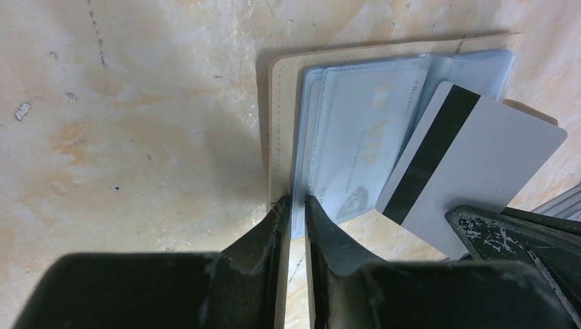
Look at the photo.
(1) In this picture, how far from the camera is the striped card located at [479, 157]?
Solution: Looks like 14.7 cm.
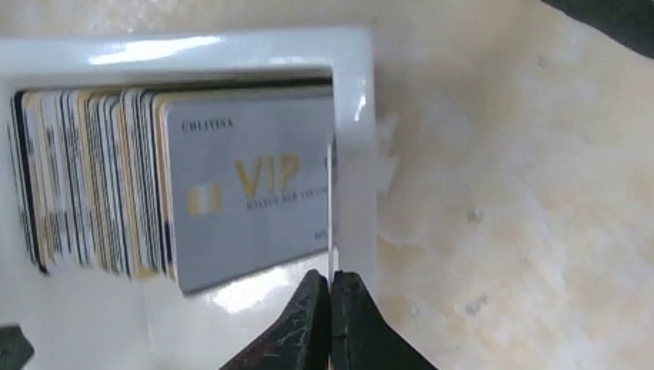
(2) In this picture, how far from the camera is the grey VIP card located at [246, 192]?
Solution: Looks like 18.7 cm.
